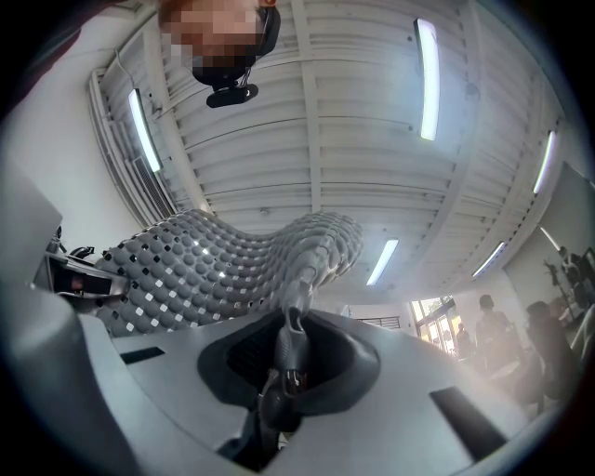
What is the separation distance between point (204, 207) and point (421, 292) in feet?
17.374

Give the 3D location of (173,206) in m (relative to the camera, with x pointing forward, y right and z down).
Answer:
(1.746, -1.895, -0.517)

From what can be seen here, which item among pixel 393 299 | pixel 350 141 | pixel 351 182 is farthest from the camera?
pixel 393 299

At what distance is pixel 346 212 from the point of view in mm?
1794

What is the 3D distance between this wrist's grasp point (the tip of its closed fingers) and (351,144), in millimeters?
1645

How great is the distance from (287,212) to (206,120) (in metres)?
1.525

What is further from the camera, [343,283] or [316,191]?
[343,283]

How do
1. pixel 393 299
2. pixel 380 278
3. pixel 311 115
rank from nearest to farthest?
pixel 311 115
pixel 380 278
pixel 393 299

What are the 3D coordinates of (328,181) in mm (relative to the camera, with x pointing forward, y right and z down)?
(1548, 385, -682)

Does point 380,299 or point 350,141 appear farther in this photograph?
point 380,299

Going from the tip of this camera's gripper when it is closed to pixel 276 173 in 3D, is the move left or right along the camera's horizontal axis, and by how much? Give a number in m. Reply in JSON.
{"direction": "left", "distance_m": 0.216}

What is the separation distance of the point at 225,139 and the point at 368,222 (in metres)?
2.109

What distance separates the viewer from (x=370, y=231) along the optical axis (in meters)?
1.945

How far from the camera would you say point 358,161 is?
133.9 cm

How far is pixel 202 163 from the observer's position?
1.492 m

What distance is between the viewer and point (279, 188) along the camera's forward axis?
1670 millimetres

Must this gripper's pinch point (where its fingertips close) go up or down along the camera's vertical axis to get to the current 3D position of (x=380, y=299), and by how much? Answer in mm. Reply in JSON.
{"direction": "down", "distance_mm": 1486}

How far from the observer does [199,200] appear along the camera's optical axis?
1.755 metres

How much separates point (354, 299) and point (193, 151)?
14.066ft

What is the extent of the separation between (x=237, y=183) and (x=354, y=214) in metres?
1.600

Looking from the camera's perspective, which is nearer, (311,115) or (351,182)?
(311,115)

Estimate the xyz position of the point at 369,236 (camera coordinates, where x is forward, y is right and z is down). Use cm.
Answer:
(201.8, 113.8, -5.4)

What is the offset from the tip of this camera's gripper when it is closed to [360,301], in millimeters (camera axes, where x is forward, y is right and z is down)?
(3111, 1646, 1511)

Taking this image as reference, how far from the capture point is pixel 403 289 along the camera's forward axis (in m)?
2.992

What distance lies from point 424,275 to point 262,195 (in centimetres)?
380.8

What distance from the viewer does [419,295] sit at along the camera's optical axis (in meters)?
2.955

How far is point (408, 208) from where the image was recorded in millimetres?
1599
